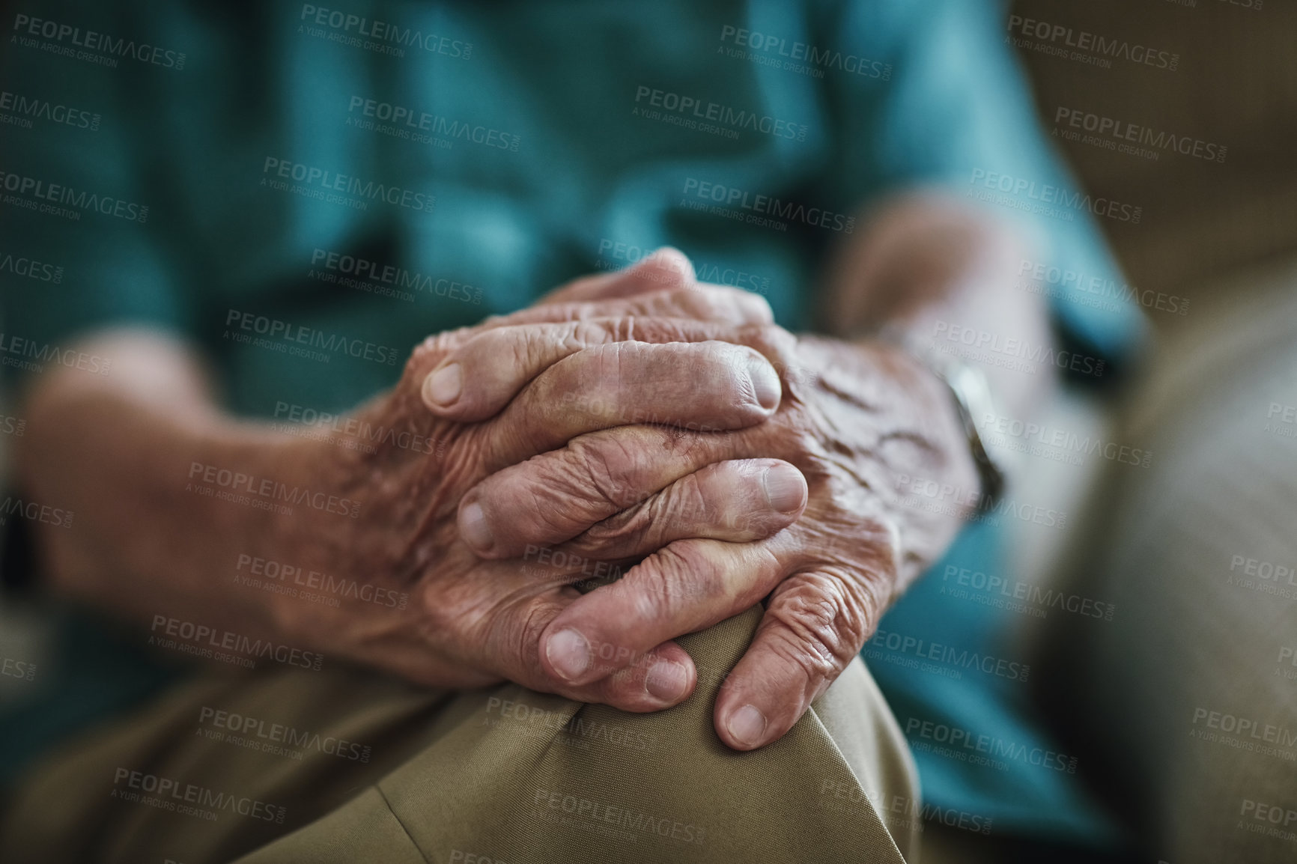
Point (x=411, y=461) and the watch at pixel (x=964, y=403): how much farther off is the second one? Answer in a sentence. Answer: The depth of the watch at pixel (x=964, y=403) minus the depth of point (x=411, y=461) comes out to 45 millimetres.
depth check: point (x=657, y=374) beyond point (x=794, y=70)? Answer: no
does the camera sit more than 400 millimetres from point (x=523, y=451) Answer: no
